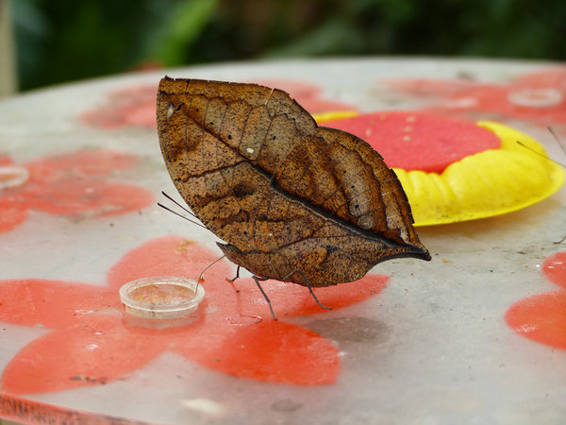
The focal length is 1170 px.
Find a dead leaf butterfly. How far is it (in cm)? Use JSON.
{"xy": [281, 184], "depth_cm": 28.0}
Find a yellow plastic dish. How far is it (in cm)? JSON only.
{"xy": [478, 179], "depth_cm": 34.1}
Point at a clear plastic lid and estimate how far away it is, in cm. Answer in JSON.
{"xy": [161, 297], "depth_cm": 29.4}
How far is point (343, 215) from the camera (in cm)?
28.1
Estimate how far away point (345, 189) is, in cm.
27.9
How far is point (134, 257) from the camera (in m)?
0.321
